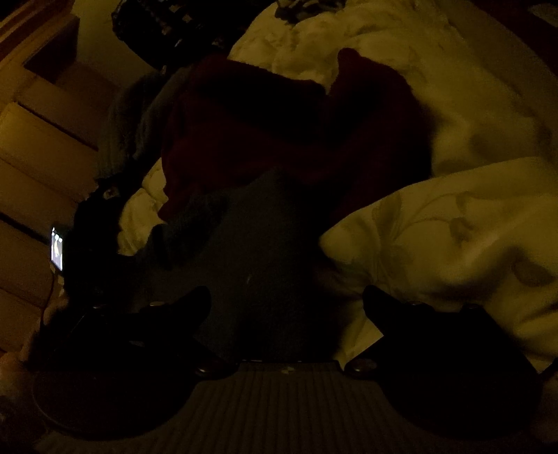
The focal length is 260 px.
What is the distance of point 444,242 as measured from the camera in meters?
0.096

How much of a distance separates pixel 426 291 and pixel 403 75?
159 millimetres

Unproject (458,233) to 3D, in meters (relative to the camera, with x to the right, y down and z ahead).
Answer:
(0.072, 0.000, 0.092)

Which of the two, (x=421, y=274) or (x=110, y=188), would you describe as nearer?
(x=421, y=274)

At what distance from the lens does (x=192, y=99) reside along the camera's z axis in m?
0.302

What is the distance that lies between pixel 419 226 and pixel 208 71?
28.7 cm

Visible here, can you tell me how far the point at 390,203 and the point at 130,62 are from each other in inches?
117.23

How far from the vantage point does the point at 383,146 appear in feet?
0.462

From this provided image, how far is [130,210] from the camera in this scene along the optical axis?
498 mm

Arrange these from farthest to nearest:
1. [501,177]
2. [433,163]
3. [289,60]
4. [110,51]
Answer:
1. [110,51]
2. [289,60]
3. [433,163]
4. [501,177]

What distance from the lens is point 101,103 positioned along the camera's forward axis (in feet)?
6.388

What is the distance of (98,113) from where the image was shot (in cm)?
182.3

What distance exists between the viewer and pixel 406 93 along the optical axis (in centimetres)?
12.8

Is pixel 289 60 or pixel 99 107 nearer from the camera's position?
pixel 289 60

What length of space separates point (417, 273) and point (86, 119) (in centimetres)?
263.5

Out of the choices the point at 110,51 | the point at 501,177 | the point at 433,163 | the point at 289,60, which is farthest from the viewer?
the point at 110,51

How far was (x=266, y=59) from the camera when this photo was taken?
0.488m

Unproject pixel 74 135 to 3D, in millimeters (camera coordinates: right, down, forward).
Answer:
(-1762, -808, 1524)

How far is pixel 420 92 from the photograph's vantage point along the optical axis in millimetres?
147

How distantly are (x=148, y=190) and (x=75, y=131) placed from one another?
6.360 feet

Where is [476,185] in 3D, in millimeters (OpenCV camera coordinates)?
(86, -21, 95)

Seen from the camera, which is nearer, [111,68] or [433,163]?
[433,163]

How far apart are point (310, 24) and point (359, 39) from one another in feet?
0.971
